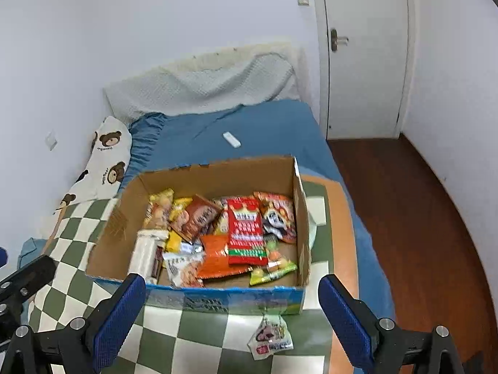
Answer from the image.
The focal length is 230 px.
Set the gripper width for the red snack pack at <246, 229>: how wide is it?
56 millimeters
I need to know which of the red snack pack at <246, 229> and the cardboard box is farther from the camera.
the cardboard box
